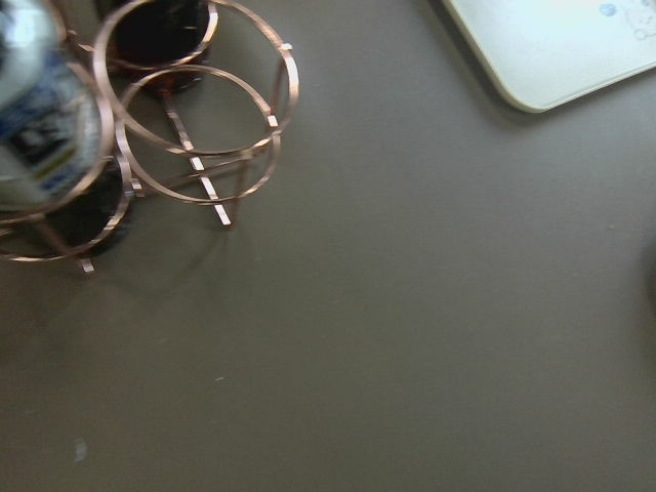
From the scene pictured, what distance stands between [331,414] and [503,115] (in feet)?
0.941

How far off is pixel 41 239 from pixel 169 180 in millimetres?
82

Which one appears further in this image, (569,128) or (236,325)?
(569,128)

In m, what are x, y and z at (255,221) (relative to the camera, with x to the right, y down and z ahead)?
(-0.050, -0.018, 0.326)

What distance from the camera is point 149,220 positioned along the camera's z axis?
1.009 feet

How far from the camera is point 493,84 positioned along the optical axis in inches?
16.38

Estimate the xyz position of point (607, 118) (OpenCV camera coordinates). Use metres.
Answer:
(0.262, -0.123, 0.447)

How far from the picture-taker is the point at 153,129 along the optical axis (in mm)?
323

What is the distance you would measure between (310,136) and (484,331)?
0.628 feet

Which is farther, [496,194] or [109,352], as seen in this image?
[496,194]

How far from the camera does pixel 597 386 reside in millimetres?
358

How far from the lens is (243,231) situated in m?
0.324

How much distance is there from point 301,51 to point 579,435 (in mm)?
353

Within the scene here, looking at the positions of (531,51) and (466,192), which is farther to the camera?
(531,51)

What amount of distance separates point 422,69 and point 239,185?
19.4 centimetres

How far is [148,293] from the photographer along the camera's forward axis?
0.975ft

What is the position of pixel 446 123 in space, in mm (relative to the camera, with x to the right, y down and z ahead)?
(97, -103, 392)

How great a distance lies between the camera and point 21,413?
262 mm

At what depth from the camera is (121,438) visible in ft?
0.891

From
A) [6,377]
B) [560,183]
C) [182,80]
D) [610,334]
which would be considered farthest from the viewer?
[560,183]

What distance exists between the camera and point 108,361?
0.281 meters

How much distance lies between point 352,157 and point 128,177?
0.157m

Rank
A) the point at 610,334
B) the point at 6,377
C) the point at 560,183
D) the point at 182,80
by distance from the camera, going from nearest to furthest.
1. the point at 6,377
2. the point at 182,80
3. the point at 610,334
4. the point at 560,183
